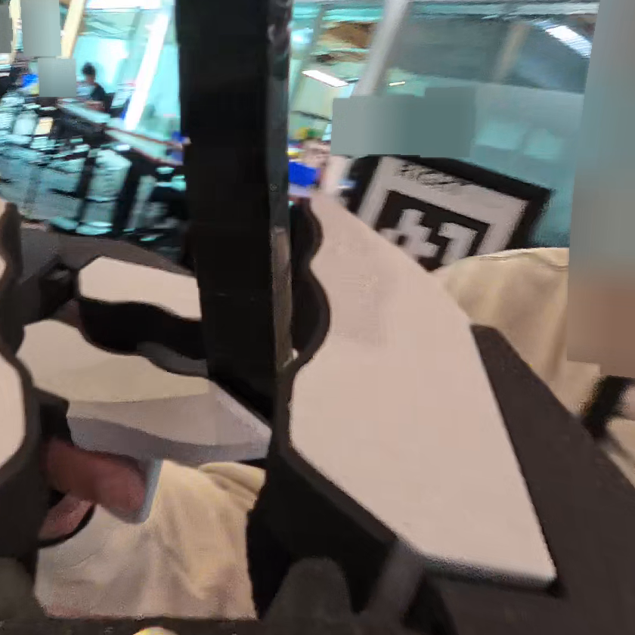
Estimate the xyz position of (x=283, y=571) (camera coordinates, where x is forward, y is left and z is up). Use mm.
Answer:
(262, 17, -100)

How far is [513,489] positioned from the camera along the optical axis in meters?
0.077

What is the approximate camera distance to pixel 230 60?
4.48 inches

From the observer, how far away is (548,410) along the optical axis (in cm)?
8.8

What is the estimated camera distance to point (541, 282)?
52.0 centimetres

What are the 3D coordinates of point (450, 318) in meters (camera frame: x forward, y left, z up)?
(0.100, -0.018, 0.001)

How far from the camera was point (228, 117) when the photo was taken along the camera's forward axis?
0.121m

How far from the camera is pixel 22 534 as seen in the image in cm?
7.1

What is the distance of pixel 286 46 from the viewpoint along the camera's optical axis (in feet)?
0.384

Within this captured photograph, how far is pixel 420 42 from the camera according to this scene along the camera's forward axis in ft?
16.641

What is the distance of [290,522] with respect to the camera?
78 millimetres

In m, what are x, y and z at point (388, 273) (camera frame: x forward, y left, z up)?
(0.106, -0.010, 0.008)
